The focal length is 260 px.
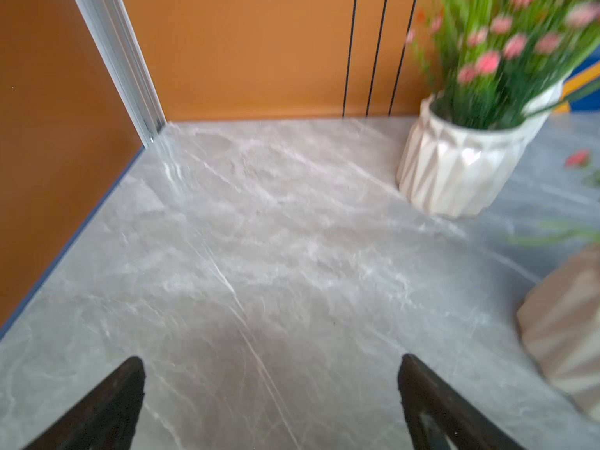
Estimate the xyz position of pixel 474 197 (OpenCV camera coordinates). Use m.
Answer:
(0.155, -0.024, 0.254)

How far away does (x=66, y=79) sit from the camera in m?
0.29

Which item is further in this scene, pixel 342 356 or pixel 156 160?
pixel 156 160

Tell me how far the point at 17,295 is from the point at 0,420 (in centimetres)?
11.9

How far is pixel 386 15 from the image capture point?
0.36m

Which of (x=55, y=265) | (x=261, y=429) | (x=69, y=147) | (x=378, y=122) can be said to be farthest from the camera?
(x=378, y=122)

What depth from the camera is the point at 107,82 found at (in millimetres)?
358

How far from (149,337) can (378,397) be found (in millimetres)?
170

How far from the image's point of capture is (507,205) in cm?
28.4

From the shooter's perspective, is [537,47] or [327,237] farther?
[327,237]

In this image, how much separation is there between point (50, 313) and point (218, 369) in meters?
0.16

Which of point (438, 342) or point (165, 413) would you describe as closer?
point (165, 413)

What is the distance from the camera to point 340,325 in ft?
0.67

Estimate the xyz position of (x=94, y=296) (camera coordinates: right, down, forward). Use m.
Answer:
(-0.183, 0.060, 0.216)

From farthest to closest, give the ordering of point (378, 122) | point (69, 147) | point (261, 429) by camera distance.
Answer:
point (378, 122)
point (69, 147)
point (261, 429)

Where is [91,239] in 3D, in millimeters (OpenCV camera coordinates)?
(-224, 14, 259)

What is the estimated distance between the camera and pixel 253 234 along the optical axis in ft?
0.85

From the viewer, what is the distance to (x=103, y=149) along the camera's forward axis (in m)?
0.36

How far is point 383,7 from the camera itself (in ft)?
1.15

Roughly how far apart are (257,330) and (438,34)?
0.26m

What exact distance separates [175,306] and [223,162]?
194mm

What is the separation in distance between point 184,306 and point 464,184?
0.26 meters

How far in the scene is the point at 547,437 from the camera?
0.17 m
